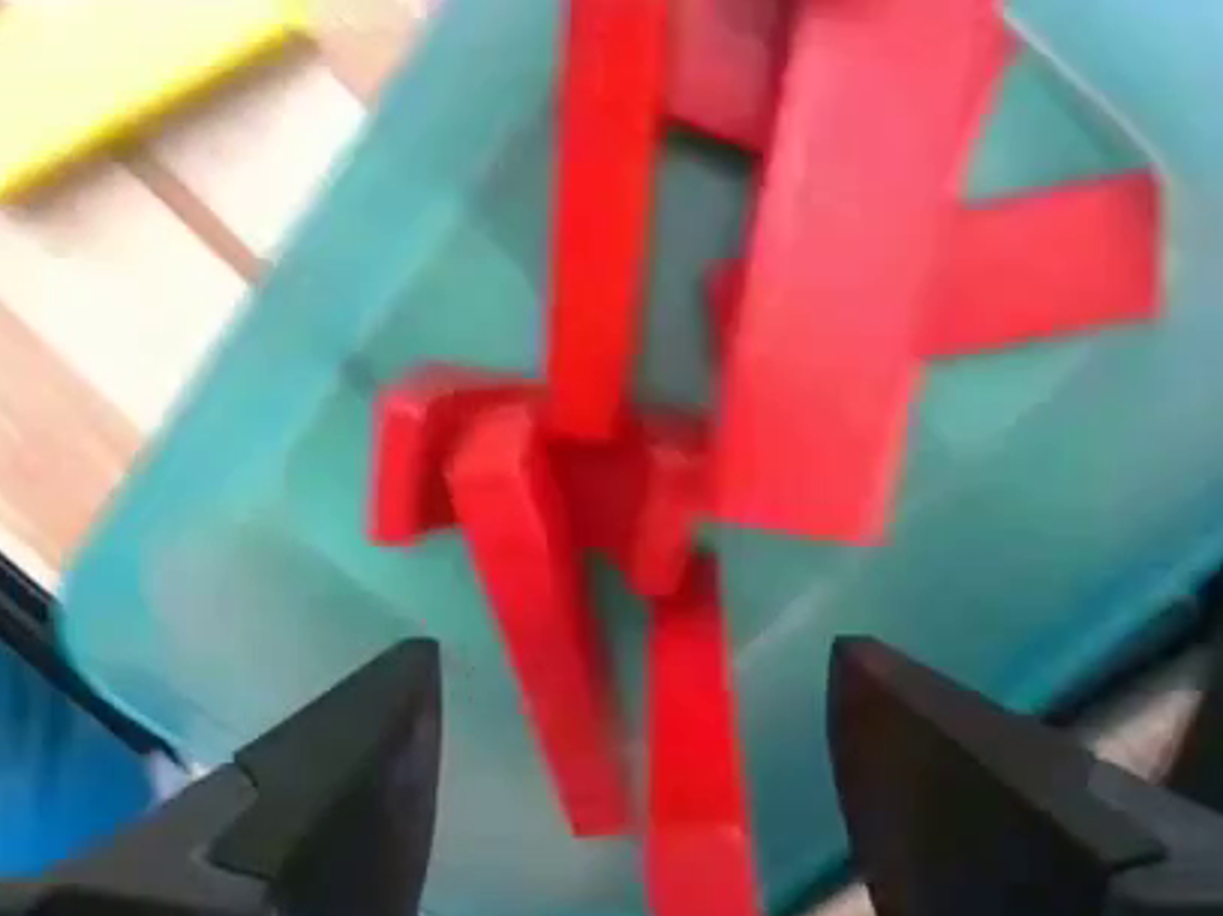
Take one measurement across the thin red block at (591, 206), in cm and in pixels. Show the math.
Real span: about 1.4 cm
Edges: (555, 203), (651, 211)
Span in pixels = sqrt((651 - 555)^2 + (211 - 203)^2) = 96 px
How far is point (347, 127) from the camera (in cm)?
18.9
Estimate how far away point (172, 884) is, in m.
0.06
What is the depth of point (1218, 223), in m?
0.17
